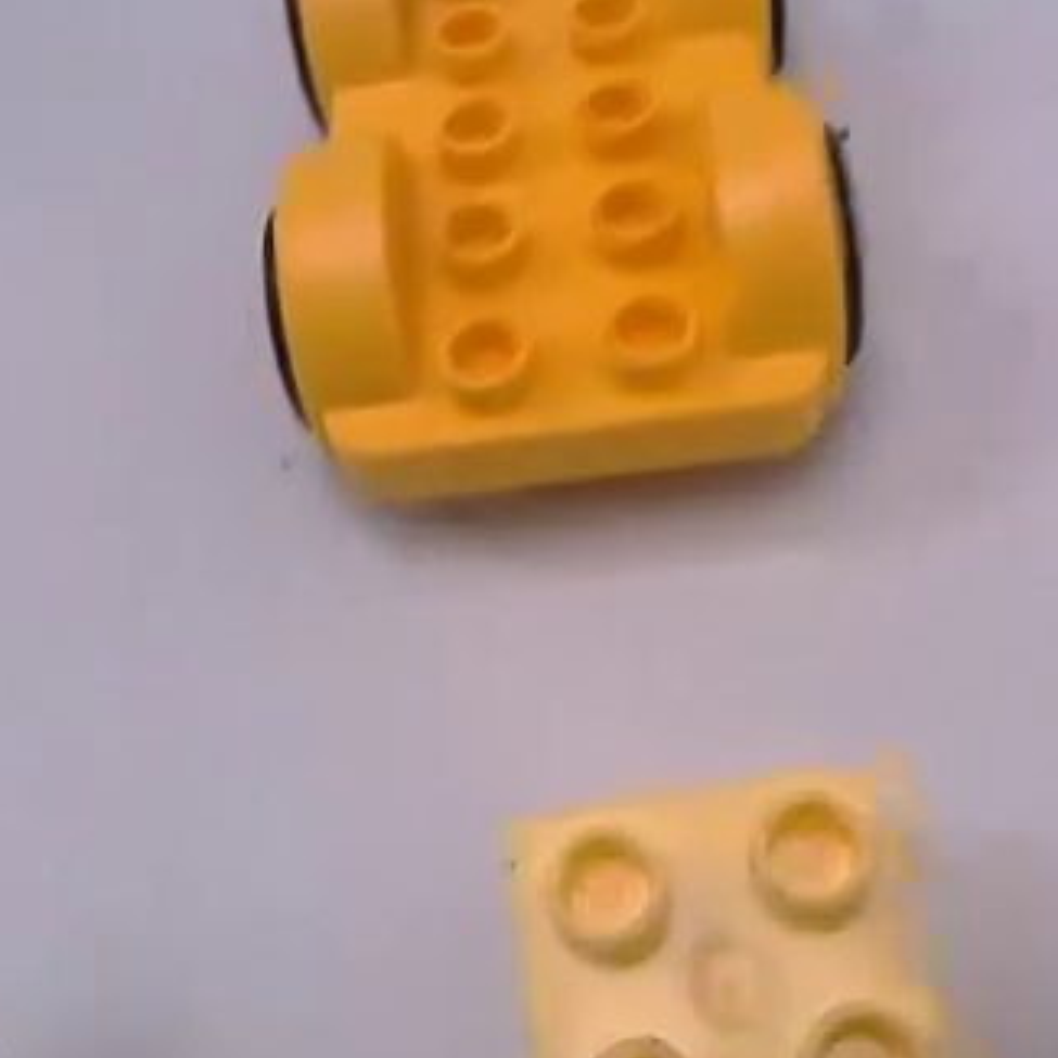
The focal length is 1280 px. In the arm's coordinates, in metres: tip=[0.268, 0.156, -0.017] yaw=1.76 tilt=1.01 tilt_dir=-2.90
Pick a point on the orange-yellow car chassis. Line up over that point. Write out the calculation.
Orange-yellow car chassis: at (571, 209)
Where the gripper would land: (579, 1008)
Error right in the picture ≈ 0.000 m
Error up in the picture ≈ 0.080 m
Picture right, in the arm's axes = (cos(yaw), sin(yaw)) = (cos(1.76), sin(1.76)) = (-0.188, 0.982)
Picture up, in the arm's axes = (-sin(yaw), cos(yaw)) = (-0.982, -0.188)
Move = error right * picture right + error up * picture up = 0.000 * (-0.188, 0.982) + 0.080 * (-0.982, -0.188) = (-0.079, -0.015) m
New position = tip + move = (0.268, 0.156) + (-0.079, -0.015) = (0.189, 0.141) m
Length of the move = sqrt((-0.079)^2 + (-0.015)^2) = 0.080 m
Lined up to begin with (within 0.02 m)? 0.080 >= 0.02, so no
